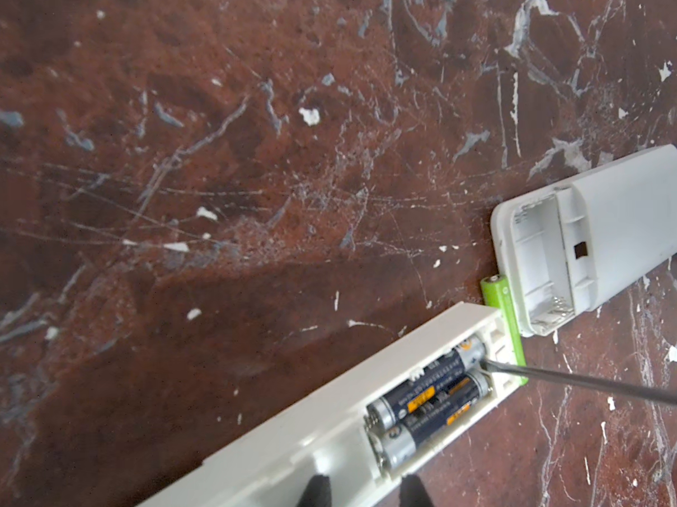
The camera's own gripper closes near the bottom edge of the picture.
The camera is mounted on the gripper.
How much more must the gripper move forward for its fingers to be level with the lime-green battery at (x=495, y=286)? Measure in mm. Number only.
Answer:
69
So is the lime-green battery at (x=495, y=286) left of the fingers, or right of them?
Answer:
right
